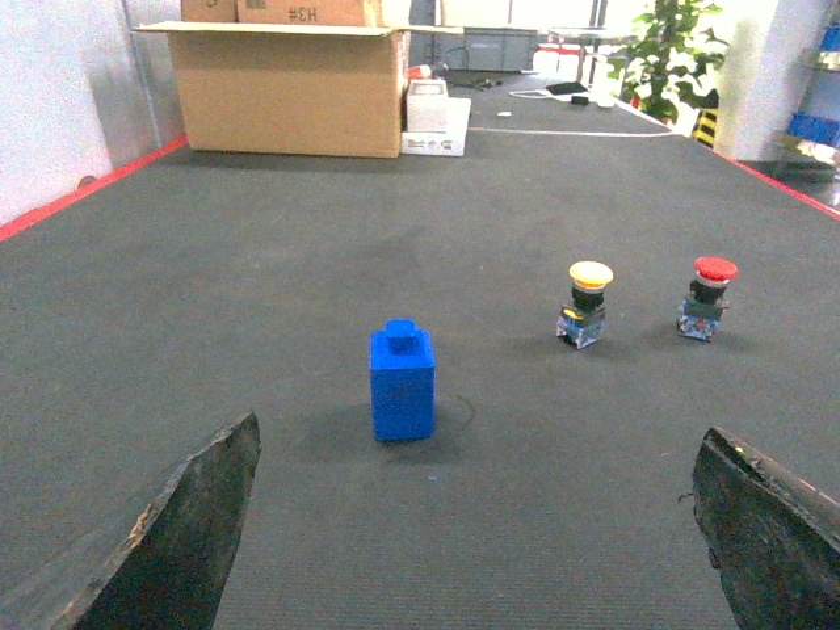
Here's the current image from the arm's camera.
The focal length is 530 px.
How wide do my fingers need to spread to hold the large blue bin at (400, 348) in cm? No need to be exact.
4cm
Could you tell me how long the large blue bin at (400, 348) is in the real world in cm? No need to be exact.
9cm
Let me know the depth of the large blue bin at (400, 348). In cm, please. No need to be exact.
38cm
